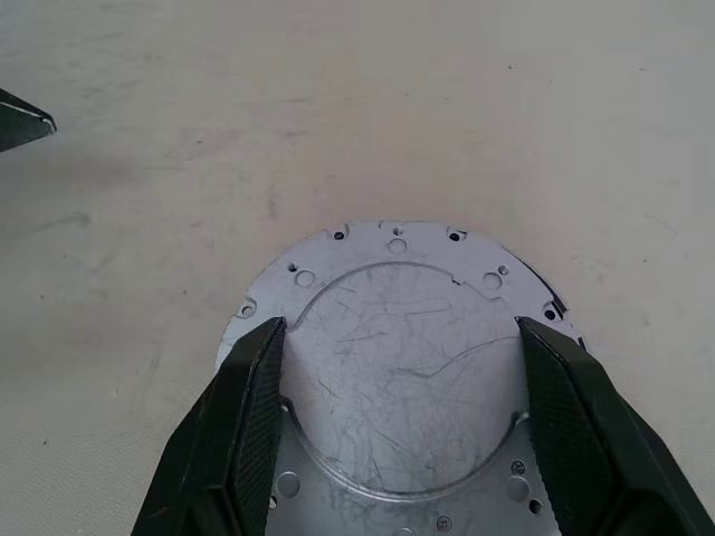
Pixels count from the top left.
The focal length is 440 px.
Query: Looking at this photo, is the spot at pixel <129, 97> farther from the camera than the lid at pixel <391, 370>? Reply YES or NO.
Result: YES.
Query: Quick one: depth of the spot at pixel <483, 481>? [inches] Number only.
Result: 3.5
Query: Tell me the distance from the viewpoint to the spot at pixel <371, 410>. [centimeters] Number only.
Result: 9.4
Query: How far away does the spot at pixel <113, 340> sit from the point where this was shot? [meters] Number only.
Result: 0.142
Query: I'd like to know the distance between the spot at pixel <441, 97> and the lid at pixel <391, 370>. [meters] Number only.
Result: 0.155
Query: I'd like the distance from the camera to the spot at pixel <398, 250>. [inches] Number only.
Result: 4.6
